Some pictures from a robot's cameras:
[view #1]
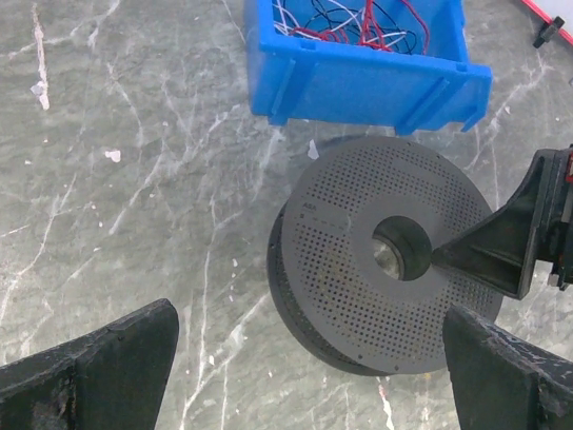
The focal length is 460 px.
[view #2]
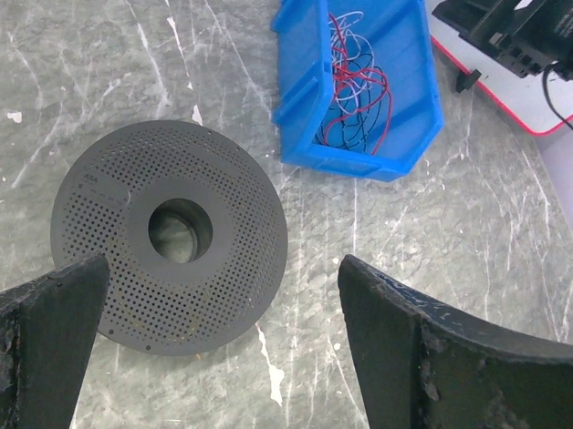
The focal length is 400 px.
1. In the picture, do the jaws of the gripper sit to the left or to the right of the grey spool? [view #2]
Right.
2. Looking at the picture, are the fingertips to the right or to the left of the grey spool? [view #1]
Left.
